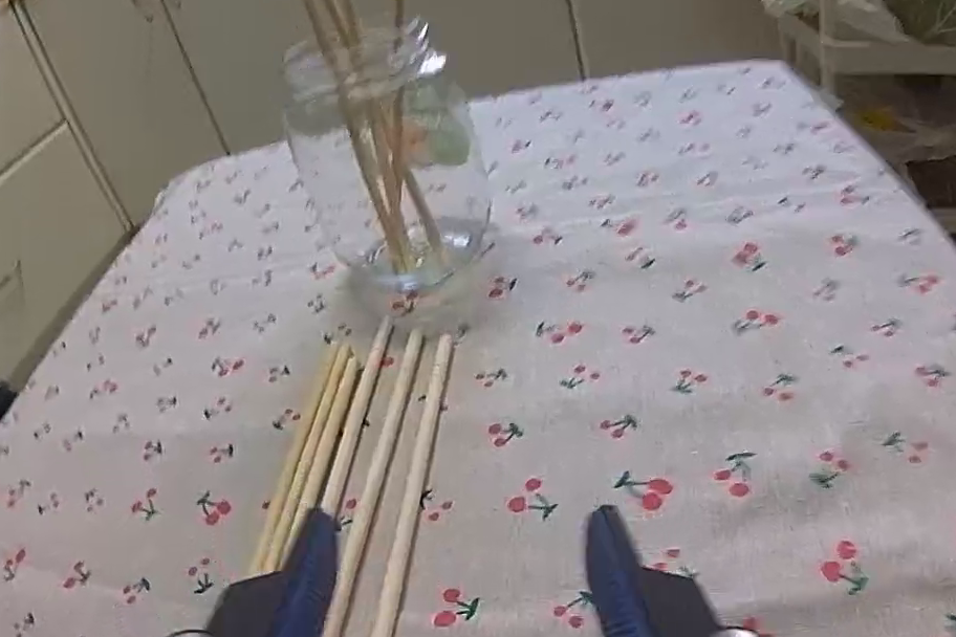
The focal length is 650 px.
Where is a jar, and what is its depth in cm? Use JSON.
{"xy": [379, 127], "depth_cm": 25.6}
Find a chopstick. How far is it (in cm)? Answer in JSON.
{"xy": [391, 599], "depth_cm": 18.6}
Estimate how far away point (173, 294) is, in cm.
36.8
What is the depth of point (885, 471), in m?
0.169
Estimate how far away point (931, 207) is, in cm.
78.1
